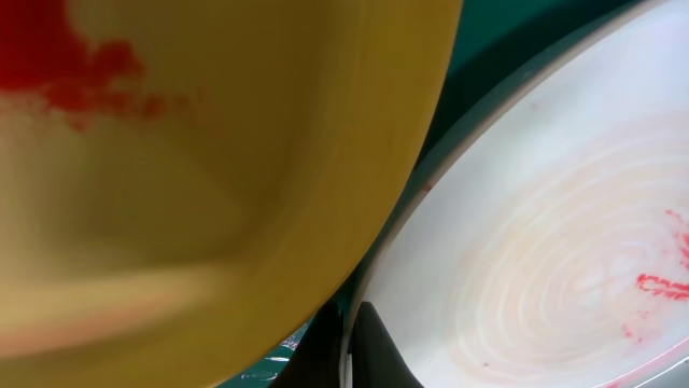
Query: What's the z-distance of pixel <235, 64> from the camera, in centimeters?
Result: 6.7 cm
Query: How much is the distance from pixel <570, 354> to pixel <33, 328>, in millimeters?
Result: 185 mm
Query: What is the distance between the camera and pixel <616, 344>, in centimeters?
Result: 14.9 cm
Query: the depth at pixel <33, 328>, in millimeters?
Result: 83 mm
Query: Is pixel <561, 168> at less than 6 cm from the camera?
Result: No
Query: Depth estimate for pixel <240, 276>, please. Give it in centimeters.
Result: 8.6 cm
